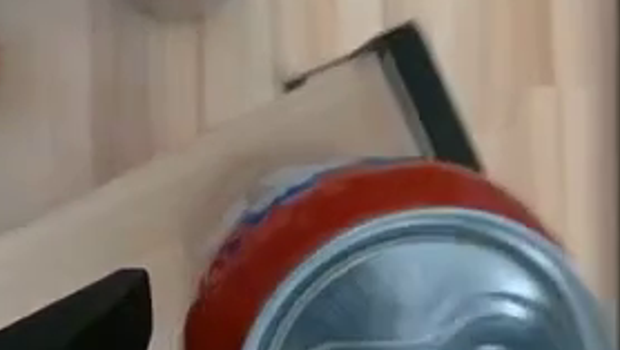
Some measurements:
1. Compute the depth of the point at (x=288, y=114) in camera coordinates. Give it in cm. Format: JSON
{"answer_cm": 21.1}
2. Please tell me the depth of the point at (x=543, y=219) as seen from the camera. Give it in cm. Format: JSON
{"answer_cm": 38.5}
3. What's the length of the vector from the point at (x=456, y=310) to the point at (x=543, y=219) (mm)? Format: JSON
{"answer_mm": 306}
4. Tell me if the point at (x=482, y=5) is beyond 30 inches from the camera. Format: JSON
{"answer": false}
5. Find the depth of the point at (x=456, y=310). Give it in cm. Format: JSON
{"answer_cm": 9.8}
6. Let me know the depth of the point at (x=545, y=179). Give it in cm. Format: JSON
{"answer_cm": 38.5}
